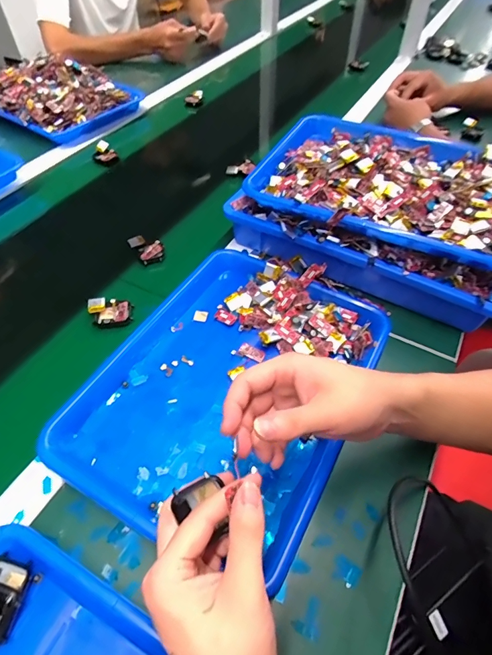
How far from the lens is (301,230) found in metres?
0.49

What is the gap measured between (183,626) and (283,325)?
0.30m

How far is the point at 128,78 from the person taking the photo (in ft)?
3.29

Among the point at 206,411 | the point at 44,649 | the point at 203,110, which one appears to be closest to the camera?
the point at 44,649

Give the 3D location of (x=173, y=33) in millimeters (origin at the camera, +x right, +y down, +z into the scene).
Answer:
(-178, -722, 937)

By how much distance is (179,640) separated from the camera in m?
0.20

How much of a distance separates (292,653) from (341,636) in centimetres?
4.0

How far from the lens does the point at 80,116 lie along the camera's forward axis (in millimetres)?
753

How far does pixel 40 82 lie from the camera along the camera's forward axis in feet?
2.55

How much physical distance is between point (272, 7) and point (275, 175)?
36.24 inches

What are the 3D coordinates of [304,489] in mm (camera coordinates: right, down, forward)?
(54, 149, 357)

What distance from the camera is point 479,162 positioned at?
1.657ft

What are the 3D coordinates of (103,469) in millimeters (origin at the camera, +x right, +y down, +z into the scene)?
(-132, 132, 363)

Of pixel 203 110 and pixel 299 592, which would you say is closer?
pixel 299 592

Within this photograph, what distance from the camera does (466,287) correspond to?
44.5 centimetres

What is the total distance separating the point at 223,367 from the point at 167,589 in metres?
0.24

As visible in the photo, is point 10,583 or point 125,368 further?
point 125,368

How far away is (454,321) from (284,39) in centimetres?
134.6

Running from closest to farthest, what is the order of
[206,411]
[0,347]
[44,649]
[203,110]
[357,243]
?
[44,649]
[206,411]
[357,243]
[0,347]
[203,110]

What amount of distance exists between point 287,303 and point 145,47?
2.930 ft

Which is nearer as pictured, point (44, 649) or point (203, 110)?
point (44, 649)

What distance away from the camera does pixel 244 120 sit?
52.79 inches

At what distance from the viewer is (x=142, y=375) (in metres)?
0.43
